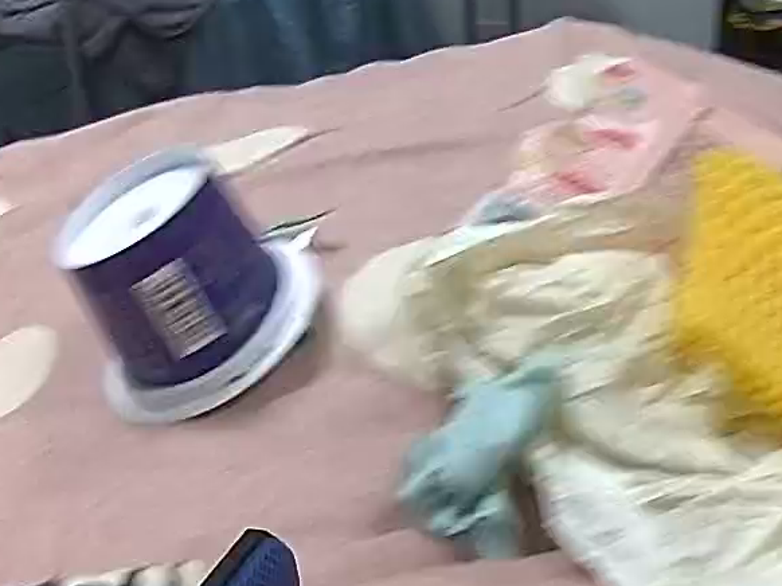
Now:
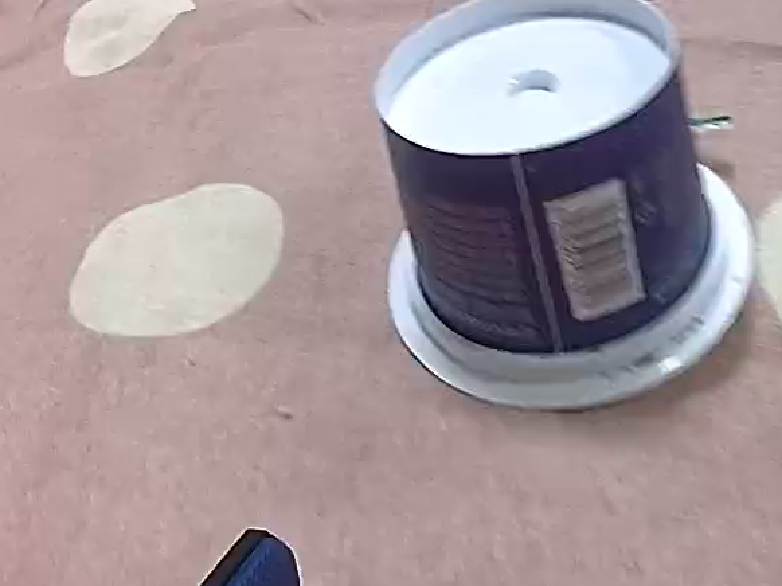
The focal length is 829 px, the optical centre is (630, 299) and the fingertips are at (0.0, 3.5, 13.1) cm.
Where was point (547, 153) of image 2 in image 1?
[126, 252]
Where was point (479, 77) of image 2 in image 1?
[111, 220]
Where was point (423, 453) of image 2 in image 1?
[112, 455]
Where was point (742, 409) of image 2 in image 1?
[312, 402]
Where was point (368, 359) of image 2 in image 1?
[94, 412]
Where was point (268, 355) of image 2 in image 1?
[40, 422]
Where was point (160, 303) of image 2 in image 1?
out of view
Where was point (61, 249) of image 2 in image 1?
out of view
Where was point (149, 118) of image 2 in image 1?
out of view
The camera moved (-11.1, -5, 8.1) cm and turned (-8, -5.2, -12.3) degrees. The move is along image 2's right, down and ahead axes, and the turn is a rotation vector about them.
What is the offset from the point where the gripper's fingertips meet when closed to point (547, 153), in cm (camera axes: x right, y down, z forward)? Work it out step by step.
Match in image 1: (126, 252)
Lens distortion: too large to triangulate
Depth ≈ 14.8 cm
Right of the camera = (x − centre x) × depth / focal length = (547 − 630) × 14.8 / 829 = -1.5 cm
Down from the camera = (y − centre y) × depth / focal length = (153 − 299) × 14.8 / 829 = -2.6 cm
Offset = (right, down, depth) − fingertips = (-1.5, -2.6, 14.8) − (0.0, 3.5, 13.1) = (-1.5, -6.1, 1.7) cm
If I closed now, would that point be between the fingertips? no
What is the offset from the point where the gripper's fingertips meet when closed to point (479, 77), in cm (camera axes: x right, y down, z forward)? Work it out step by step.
Match in image 1: (111, 220)
Lens distortion: too large to triangulate
Depth ≈ 16.6 cm
Right of the camera ≈ -3.1 cm
Down from the camera ≈ -4.6 cm
Offset = (right, down, depth) − fingertips = (-3.1, -4.6, 16.6) − (0.0, 3.5, 13.1) = (-3.1, -8.1, 3.5) cm
If I closed now, would that point be between the fingertips? no
